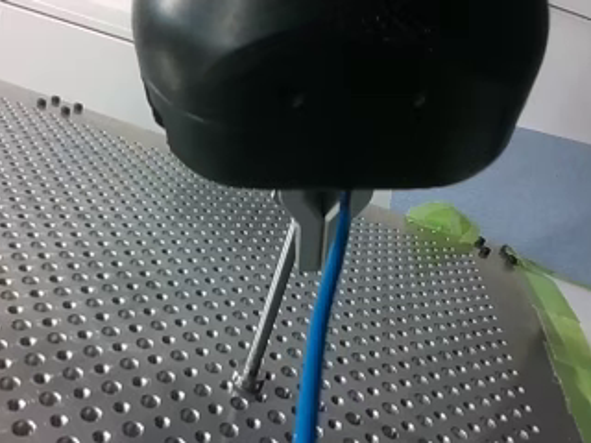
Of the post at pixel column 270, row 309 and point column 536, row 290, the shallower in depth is the post at pixel column 270, row 309.
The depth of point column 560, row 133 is 121.6 cm.
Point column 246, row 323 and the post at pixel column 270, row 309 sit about 7.6 cm from each other.
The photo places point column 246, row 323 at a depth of 35.0 cm.
